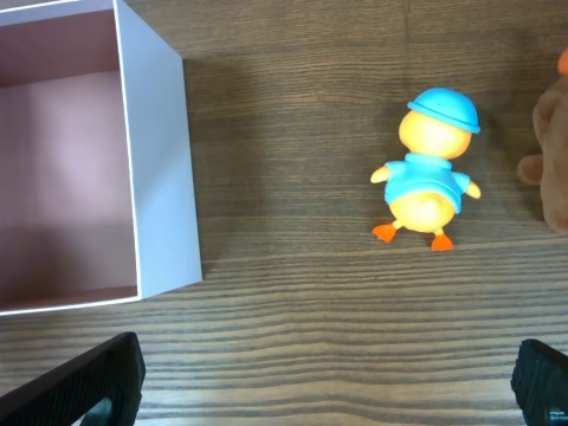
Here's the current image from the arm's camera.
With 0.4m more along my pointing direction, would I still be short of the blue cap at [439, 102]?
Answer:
No
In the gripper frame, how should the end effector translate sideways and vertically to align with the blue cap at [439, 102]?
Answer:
Move 0.070m right and 0.031m up.
